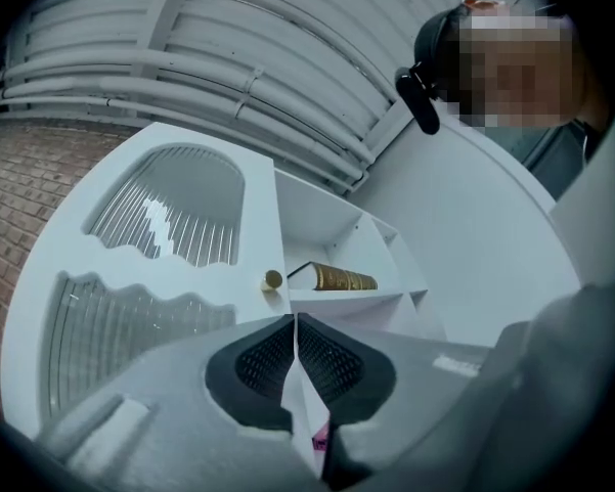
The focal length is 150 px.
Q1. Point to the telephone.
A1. telephone not visible

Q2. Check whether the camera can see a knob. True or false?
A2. true

